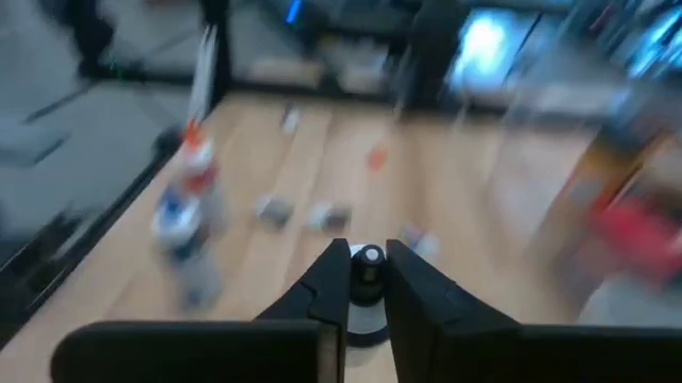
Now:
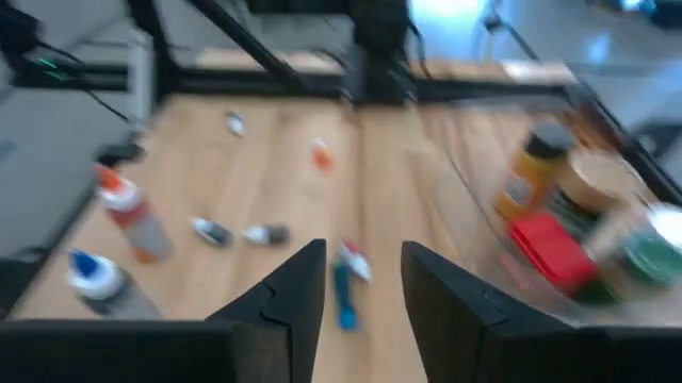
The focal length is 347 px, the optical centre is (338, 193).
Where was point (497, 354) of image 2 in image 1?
on the gripper
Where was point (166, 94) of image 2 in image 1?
[225, 92]
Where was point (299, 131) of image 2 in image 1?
[352, 133]
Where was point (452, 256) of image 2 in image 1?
[516, 255]
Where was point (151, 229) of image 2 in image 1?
[219, 197]
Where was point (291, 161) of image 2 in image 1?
[346, 158]
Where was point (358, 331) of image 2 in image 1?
hidden
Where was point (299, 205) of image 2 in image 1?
[357, 197]
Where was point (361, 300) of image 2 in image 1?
hidden
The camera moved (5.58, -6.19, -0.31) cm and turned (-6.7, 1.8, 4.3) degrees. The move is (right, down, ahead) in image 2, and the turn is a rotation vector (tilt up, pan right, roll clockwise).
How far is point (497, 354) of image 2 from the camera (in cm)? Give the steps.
Same point in image 1: it moves with the camera, so can't triangulate
Estimated depth ≈ 5.4 cm
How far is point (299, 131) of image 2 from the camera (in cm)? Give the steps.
Same point in image 1: (352, 133)
Lens distortion: small
With the camera's turn undone = (352, 133) rotated by (6.7, -1.8, -4.3) degrees = (335, 90)
Parallax in y = 90 − 131 = -41 px
Pixels from centre = 90 − 193 = -103 px
Depth = (focal length × move down − pixels from centre × move ahead) ÷ parallax = (347 × (-6.19) − (-103) × (-0.31)) ÷ (-41) = (-2147.93 − 31.93) ÷ (-41) = -2179.86 ÷ (-41) = 53.2 cm
